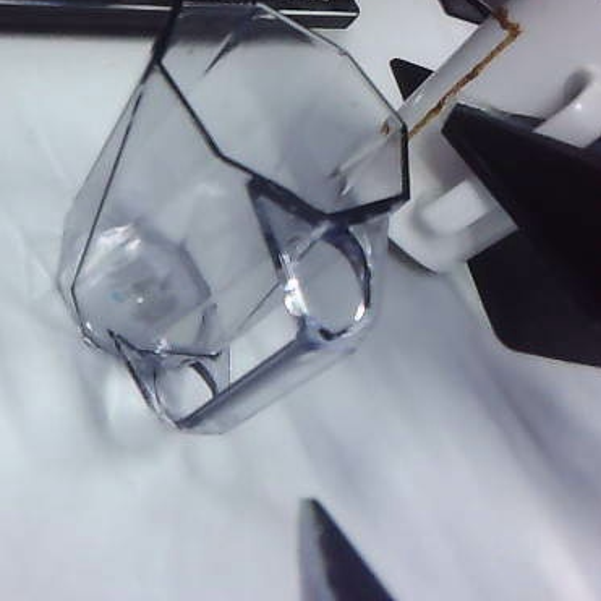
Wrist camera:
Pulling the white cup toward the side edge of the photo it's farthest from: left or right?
Left.
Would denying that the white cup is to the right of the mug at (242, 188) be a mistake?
Yes.
